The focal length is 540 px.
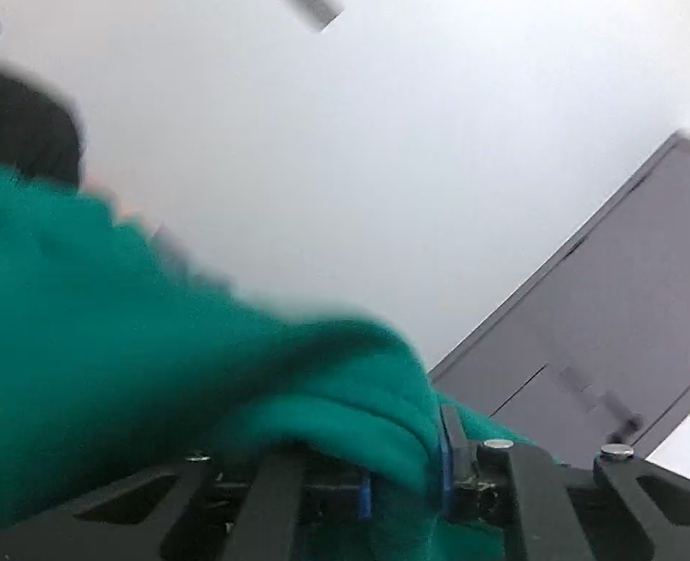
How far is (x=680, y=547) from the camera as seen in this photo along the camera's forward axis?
56mm

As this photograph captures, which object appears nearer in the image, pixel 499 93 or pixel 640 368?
pixel 640 368

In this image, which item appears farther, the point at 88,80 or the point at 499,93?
the point at 499,93

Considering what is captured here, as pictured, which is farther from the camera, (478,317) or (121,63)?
(478,317)

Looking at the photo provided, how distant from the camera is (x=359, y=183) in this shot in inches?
69.85

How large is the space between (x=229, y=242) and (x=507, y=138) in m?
1.03

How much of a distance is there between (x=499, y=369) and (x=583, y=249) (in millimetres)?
584

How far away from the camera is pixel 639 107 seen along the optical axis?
73.53 inches

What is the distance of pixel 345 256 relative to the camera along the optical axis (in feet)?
6.11

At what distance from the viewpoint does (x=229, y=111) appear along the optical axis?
5.200ft

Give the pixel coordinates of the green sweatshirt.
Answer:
(48, 330)

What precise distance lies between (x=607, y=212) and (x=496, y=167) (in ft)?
1.81

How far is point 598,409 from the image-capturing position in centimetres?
149.0

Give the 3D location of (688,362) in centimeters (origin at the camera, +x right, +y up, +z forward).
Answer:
(100.3, -23.8, 134.5)

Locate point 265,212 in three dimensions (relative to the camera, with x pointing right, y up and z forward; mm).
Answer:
(-260, 222, 1740)

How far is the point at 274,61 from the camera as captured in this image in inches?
61.32

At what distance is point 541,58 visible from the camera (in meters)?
1.72

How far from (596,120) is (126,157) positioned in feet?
5.51
